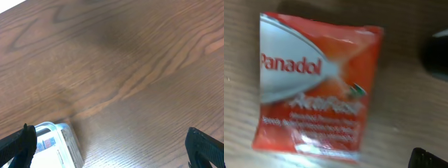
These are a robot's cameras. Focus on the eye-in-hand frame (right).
Would the jaws have to travel up or down in the wrist-cam image to be aimed directly at the red Panadol box near (316, 87)? Answer: Shift up.
